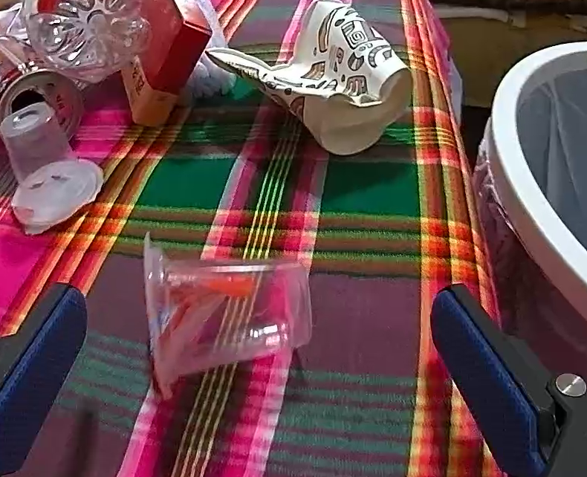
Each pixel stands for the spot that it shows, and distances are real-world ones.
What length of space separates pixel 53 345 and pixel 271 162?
0.121 m

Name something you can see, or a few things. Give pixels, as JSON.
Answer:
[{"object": "crumpled patterned paper cup", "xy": [340, 76]}]

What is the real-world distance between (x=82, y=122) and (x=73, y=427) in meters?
0.172

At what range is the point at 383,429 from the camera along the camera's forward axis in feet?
0.373

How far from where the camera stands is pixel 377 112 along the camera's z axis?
0.575 feet

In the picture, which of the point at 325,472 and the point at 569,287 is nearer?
the point at 325,472

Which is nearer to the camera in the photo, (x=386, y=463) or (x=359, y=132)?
(x=386, y=463)

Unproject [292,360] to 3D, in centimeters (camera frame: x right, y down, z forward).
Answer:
(0.0, 3.5, 13.0)

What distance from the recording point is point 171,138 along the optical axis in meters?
0.210

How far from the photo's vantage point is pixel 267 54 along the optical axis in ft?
0.817

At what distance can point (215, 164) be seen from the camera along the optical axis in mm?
191

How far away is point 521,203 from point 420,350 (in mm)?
71

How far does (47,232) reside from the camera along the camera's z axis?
0.172m

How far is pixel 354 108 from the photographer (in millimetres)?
168

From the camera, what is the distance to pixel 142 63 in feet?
0.653

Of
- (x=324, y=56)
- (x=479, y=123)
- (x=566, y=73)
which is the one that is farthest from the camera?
(x=479, y=123)

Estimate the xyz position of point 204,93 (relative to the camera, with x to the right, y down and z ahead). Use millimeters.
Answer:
(-46, -75, 229)

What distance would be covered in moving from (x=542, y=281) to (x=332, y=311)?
8.4cm
